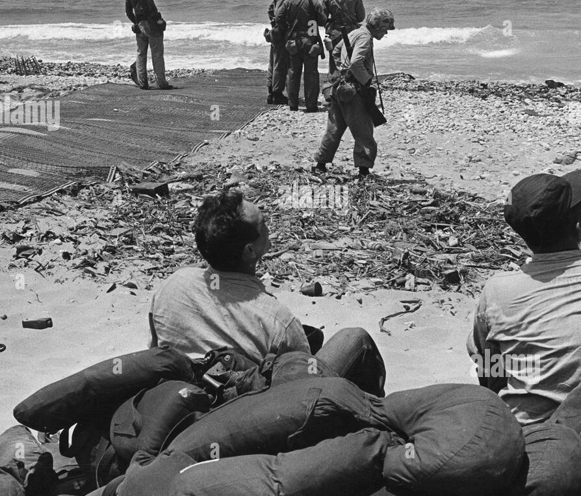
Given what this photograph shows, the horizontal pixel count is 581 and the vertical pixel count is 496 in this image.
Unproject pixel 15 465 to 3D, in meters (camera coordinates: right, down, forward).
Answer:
(-0.96, 0.76, 2.99)

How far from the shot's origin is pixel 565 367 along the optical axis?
282 centimetres

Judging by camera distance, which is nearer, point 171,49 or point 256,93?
point 256,93

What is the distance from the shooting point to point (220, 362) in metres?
2.97

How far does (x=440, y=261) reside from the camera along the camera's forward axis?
5927 mm

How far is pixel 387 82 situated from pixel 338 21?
2.96 meters

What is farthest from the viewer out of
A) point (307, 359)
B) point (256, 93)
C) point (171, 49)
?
point (171, 49)

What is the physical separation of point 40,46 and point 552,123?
17.8 metres

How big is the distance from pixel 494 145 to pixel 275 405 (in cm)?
697

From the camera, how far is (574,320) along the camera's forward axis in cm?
285

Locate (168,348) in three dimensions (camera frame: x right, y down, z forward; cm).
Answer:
(-43, 36, 304)

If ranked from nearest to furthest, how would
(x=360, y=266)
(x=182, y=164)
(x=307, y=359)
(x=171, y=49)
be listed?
(x=307, y=359)
(x=360, y=266)
(x=182, y=164)
(x=171, y=49)

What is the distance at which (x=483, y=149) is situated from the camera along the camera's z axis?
29.0ft

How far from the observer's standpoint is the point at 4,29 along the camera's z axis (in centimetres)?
2834

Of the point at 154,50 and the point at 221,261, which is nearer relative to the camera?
the point at 221,261

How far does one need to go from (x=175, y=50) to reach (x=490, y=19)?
1116 cm

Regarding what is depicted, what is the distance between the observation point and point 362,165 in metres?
7.84

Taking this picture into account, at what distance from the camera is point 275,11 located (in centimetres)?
1053

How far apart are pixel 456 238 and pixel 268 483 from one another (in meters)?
4.28

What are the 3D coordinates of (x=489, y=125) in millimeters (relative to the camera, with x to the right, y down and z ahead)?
(2302, -1412, 9676)

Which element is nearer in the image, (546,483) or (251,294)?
(546,483)

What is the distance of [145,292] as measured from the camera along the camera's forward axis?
216 inches

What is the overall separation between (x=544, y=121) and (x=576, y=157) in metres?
1.47
